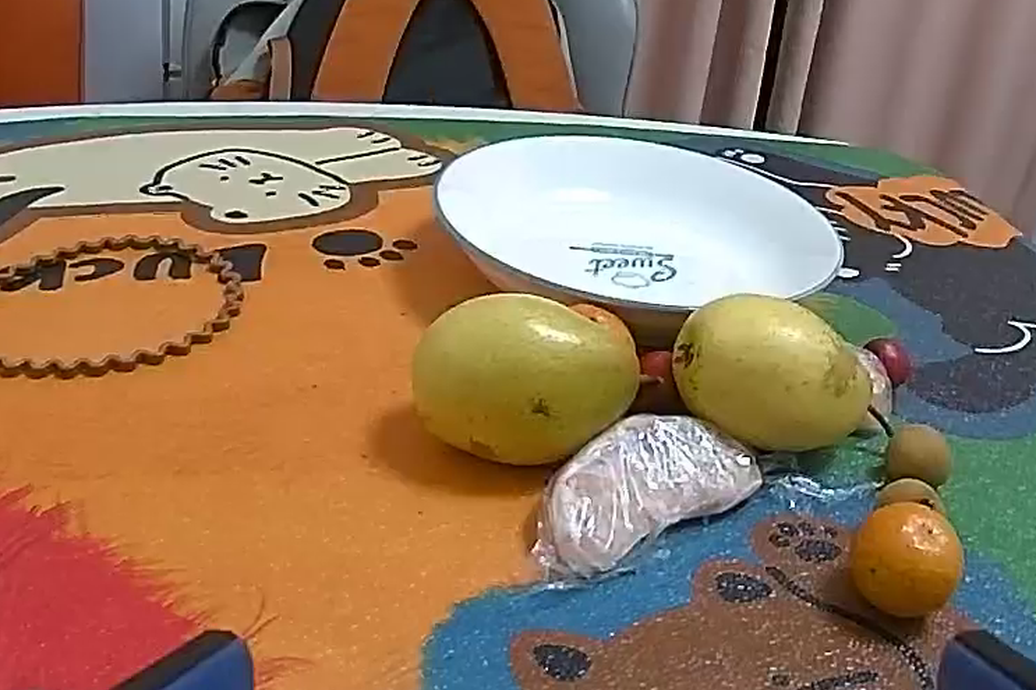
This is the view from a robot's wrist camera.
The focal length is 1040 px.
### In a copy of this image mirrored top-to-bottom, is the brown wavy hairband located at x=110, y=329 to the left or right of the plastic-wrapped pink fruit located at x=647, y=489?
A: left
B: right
A: left

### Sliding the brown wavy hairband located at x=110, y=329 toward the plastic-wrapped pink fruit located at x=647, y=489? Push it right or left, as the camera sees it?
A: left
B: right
B: right

